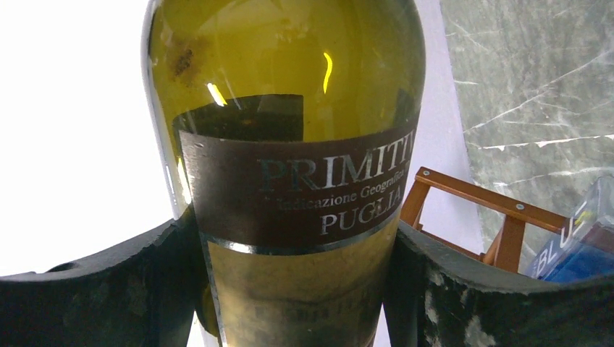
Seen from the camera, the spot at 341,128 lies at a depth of 2.7 in.
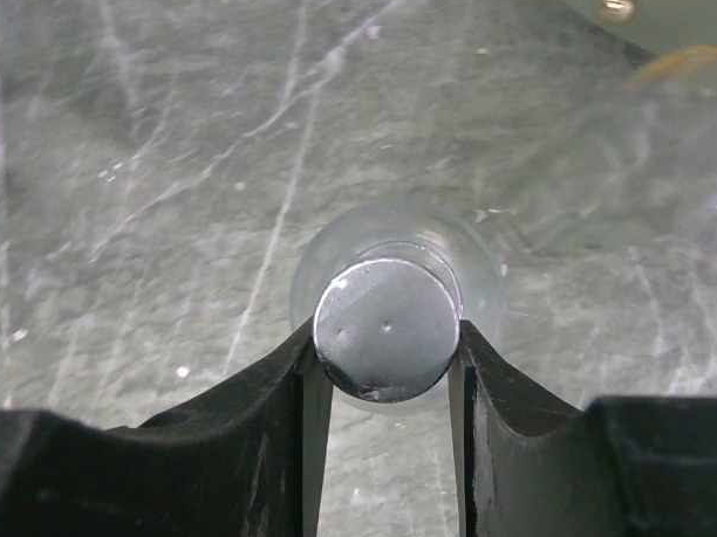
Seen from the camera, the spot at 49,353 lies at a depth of 14.3 in.
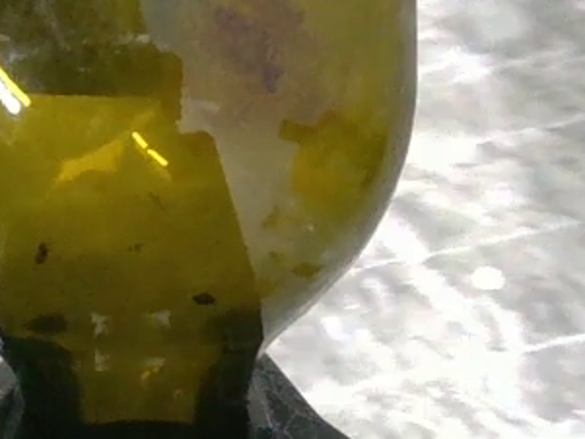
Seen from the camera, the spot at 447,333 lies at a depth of 12.1 in.
